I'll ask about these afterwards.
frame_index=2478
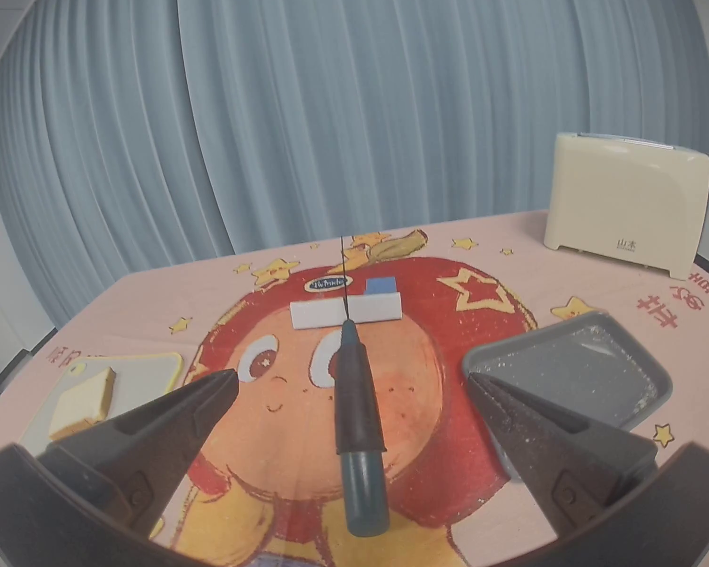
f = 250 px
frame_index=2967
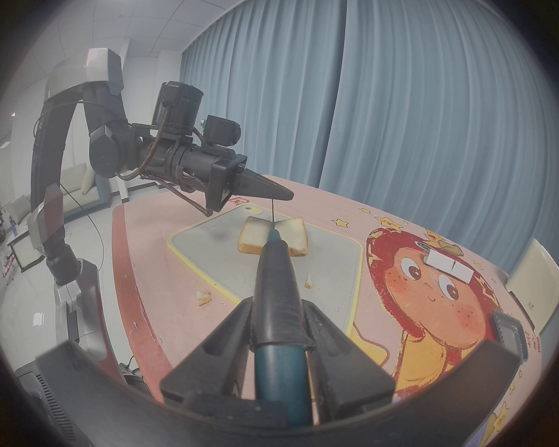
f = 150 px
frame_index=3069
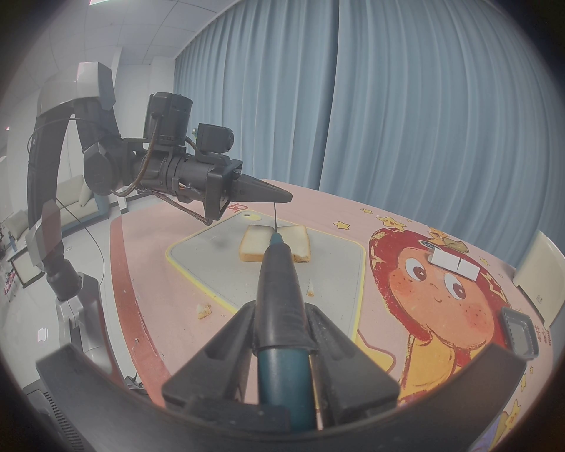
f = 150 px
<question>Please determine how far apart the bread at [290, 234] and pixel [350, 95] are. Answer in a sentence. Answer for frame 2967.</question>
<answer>As the crow flies, the bread at [290, 234] to pixel [350, 95] is 1020 mm.</answer>
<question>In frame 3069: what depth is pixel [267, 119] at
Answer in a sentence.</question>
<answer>Pixel [267, 119] appears at a camera distance of 1135 mm.</answer>
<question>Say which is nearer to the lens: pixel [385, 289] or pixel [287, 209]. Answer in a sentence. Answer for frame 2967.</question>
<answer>Weighing pixel [385, 289] against pixel [287, 209] for camera distance, the nearer is pixel [385, 289].</answer>
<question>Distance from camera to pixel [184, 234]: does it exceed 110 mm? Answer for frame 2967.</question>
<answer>yes</answer>
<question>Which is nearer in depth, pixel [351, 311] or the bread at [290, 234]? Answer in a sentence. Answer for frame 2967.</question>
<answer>Between pixel [351, 311] and the bread at [290, 234], the one more in the foreground is pixel [351, 311].</answer>
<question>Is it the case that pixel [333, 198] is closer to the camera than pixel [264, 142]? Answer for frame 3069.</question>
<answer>yes</answer>
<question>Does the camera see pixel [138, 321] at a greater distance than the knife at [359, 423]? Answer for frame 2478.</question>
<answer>yes</answer>
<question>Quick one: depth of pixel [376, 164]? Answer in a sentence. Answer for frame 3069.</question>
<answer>Looking through the camera, pixel [376, 164] is about 816 mm away.</answer>
